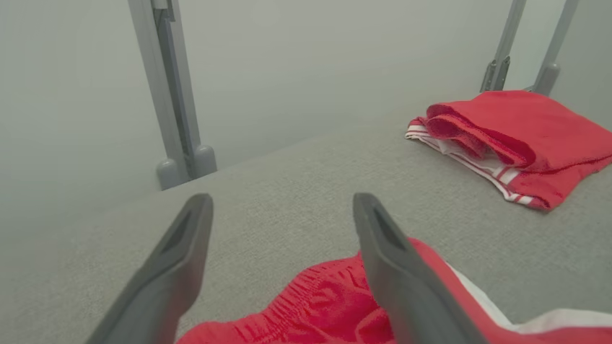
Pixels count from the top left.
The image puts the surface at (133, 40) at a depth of 20.3 in.
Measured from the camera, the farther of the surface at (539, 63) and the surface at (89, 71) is the surface at (539, 63).
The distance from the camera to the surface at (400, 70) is 36.0 in.
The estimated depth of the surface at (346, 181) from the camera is 14.4 in.
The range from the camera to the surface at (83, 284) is 10.1 in.
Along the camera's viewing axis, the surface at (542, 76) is 44.5 in out.
